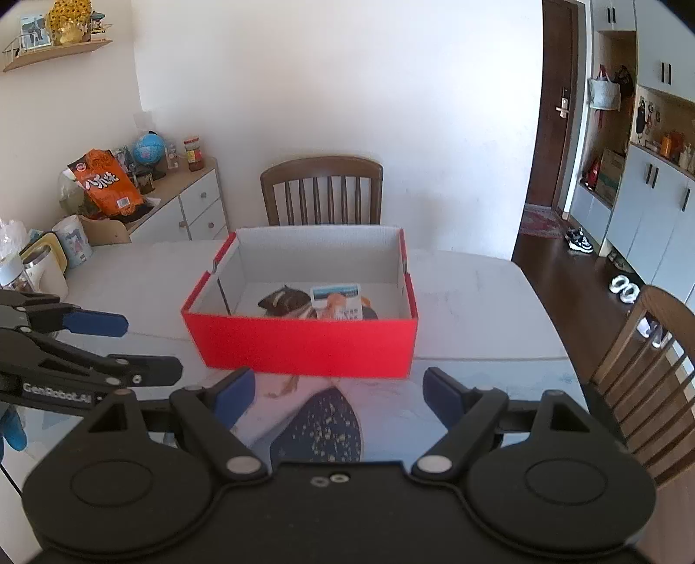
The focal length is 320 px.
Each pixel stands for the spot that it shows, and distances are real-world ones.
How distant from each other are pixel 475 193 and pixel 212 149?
109.2 cm

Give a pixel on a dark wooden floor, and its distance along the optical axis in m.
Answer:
(560, 256), 1.995 m

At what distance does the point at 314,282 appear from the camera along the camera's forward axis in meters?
0.565

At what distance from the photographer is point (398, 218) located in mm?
1288

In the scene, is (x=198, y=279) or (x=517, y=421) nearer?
(x=517, y=421)

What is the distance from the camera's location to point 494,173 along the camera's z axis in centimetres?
109.7

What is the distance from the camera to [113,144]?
0.954m

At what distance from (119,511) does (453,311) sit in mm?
510

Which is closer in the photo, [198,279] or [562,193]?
[198,279]

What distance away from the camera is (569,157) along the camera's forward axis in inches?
86.22

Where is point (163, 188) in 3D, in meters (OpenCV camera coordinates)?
(-0.653, -0.400, 1.025)

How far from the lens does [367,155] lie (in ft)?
3.727

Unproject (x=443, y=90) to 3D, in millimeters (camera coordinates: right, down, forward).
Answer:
(363, -726, 931)

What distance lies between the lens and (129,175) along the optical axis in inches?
36.33

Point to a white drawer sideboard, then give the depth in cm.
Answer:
(190, 212), 106.7 cm

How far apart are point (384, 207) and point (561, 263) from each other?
61.66 inches

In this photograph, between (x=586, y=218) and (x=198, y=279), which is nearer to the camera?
(x=198, y=279)

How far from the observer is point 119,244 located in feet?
2.468

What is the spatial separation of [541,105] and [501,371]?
2.816 meters
